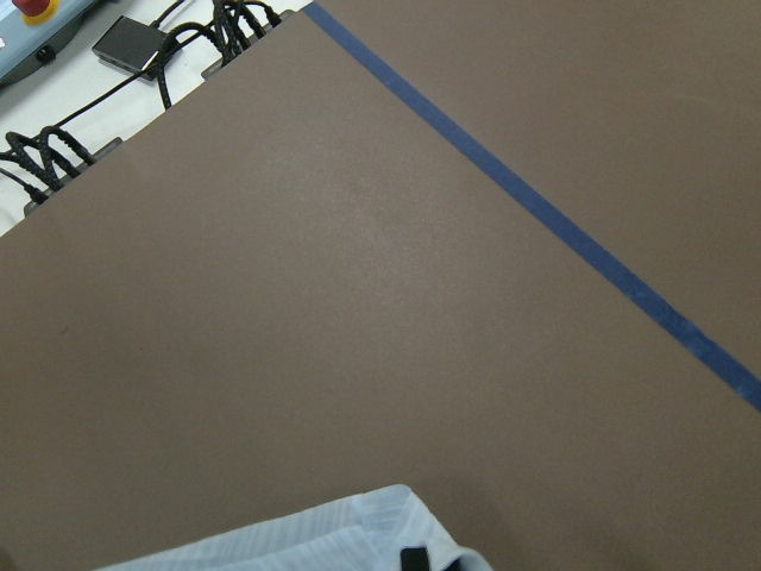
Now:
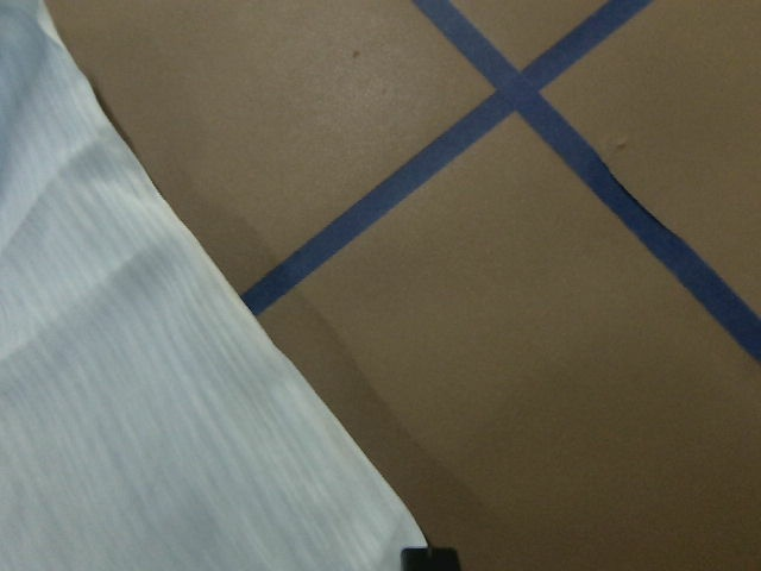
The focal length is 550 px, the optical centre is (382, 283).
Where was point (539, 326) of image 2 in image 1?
out of view
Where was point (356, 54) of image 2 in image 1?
out of view
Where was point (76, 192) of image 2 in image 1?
out of view
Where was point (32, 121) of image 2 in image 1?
out of view
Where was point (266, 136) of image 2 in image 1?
out of view
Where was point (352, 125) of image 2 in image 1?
out of view
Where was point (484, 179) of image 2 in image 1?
out of view
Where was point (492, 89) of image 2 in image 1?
out of view
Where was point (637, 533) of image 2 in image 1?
out of view
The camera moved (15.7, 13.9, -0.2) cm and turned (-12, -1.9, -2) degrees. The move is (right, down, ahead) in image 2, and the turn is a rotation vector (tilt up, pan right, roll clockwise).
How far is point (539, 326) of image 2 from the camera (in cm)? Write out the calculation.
Same point in image 1: out of view, so can't triangulate
Depth by eye ≈ 17.5 cm
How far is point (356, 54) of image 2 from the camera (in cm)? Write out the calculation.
Same point in image 1: out of view, so can't triangulate
Depth by eye ≈ 20.6 cm
